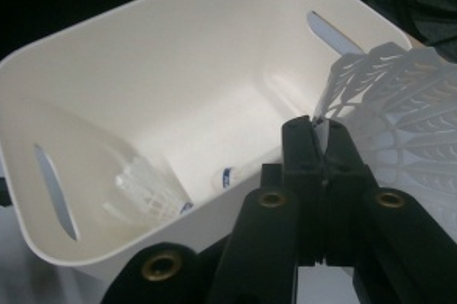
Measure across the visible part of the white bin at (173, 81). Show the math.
Physical size ~ 26.1 cm
Edges: (10, 188), (399, 32)
Size in pixels = sqrt((399 - 10)**2 + (188 - 32)**2) = 419 px
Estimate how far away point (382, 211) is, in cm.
6.7
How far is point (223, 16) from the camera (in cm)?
33.0
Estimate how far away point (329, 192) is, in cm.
7.9
